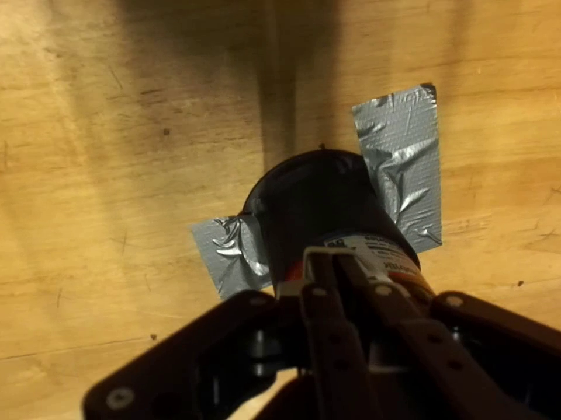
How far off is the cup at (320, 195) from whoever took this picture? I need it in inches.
I'd say 9.5 inches.

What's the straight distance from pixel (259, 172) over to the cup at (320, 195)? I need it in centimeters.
Roughly 4.7 centimeters in a straight line.

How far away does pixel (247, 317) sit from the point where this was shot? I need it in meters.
Approximately 0.112 meters.

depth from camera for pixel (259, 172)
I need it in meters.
Close to 0.268 meters.

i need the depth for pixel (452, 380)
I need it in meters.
Somewhere near 0.085 meters.

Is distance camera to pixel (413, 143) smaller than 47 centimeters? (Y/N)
Y

